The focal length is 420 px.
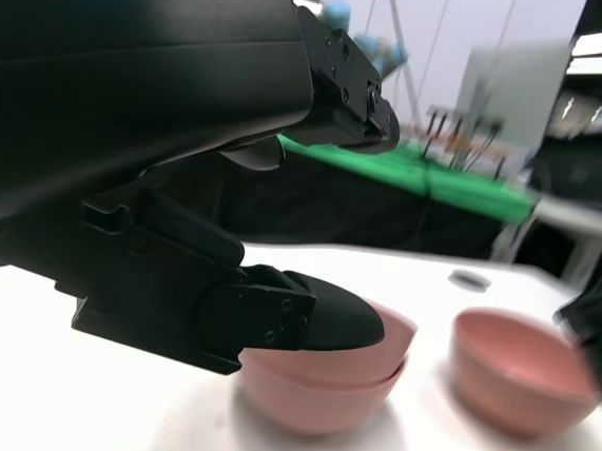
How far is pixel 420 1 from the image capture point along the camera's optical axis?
198.6 centimetres

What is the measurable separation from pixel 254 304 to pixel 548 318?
568 mm

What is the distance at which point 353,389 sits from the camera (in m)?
0.230

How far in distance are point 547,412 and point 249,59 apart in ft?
1.022

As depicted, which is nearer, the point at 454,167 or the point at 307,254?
the point at 307,254

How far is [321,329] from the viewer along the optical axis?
121mm

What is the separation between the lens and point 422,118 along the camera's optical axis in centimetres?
210.1

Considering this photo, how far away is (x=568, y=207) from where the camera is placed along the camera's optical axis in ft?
4.377

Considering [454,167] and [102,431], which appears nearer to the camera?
[102,431]

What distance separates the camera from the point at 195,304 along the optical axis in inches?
3.77

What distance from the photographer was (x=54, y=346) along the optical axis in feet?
0.994

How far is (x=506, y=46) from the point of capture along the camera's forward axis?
149.3 cm

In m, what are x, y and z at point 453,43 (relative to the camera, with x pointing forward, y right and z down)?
(2.059, 0.773, -0.921)

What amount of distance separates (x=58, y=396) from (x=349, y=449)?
18.2 centimetres

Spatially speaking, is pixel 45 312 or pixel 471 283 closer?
pixel 45 312

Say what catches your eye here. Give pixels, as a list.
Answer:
- single bowl (521, 369)

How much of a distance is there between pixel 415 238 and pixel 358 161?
0.814 feet

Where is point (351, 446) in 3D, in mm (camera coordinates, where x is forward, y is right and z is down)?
(267, 33, 142)
